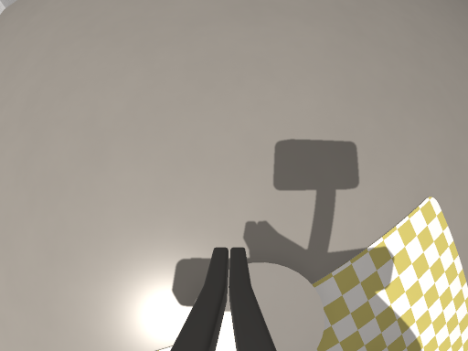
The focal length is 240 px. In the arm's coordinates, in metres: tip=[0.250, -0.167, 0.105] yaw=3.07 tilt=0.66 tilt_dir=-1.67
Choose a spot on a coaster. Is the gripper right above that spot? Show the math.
Coaster: pixel (281, 309)
Going straight down, the gripper lands at: (231, 255)
Error right in the image ≈ 0.034 m
Error up in the image ≈ -0.041 m
Image right, in the arm's axes = (cos(yaw), sin(yaw)) = (cos(3.07), sin(3.07)) = (-0.997, 0.072)
Image up, in the arm's axes = (-sin(yaw), cos(yaw)) = (-0.072, -0.997)
Move = error right · image right + error up · image up = 0.034 · (-0.997, 0.072) + (-0.041) · (-0.072, -0.997) = (-0.031, 0.043) m
New position = tip + move = (0.250, -0.167) + (-0.031, 0.043) = (0.219, -0.124) m
Length of the move = √((-0.031)² + 0.043²) = 0.053 m
Lined up (within 0.02 m)? 0.053 ≥ 0.02, so no
